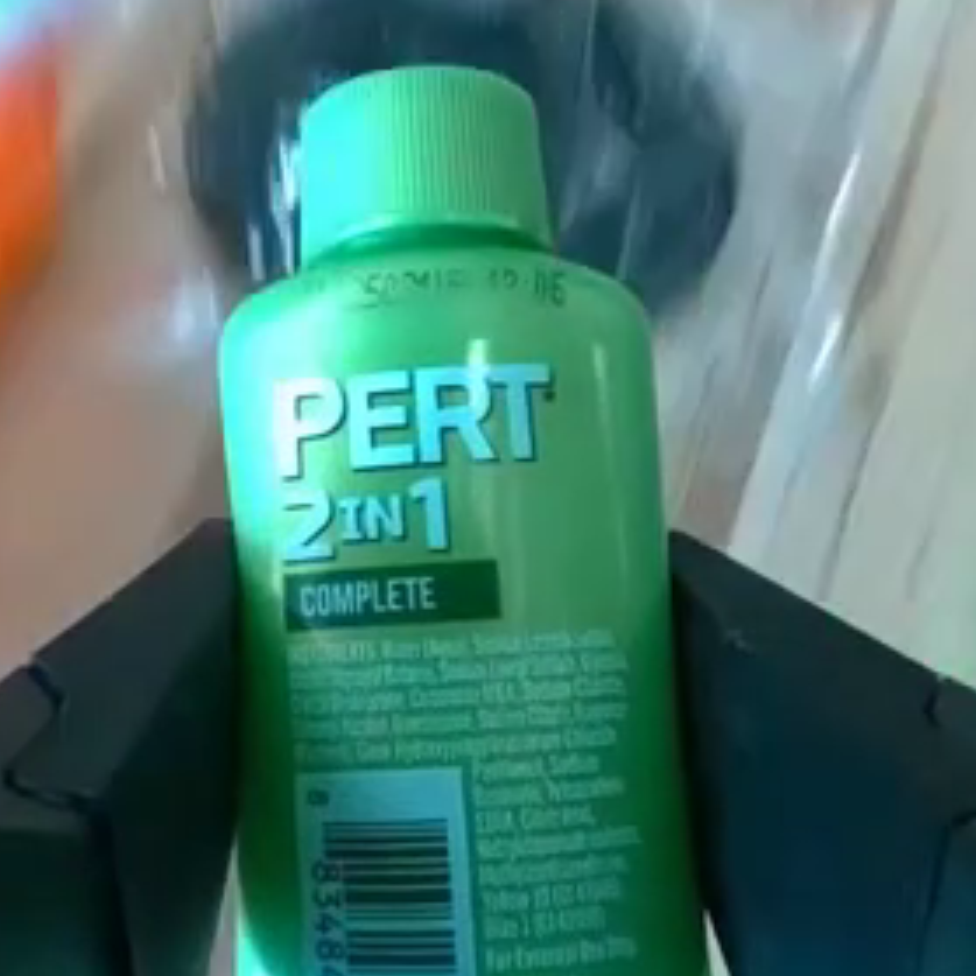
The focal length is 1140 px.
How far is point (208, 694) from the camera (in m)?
0.08
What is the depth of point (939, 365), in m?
0.20
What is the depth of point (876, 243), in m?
0.20
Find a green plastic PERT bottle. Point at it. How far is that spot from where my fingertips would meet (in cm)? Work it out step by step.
Where the fingertips would meet: pixel (448, 598), depth: about 11.0 cm
Green plastic PERT bottle: pixel (463, 778), depth: about 8.2 cm
Forward = object depth - fingertip depth = 8.2 - 11.0 = -2.8 cm
Right of the fingertips: about -0.1 cm
Down from the fingertips: about 0.8 cm
Straight-line distance = sqrt(forward^2 + right^2 + down^2) = sqrt((-2.8)^2 + (-0.1)^2 + 0.8^2) = 2.9 cm
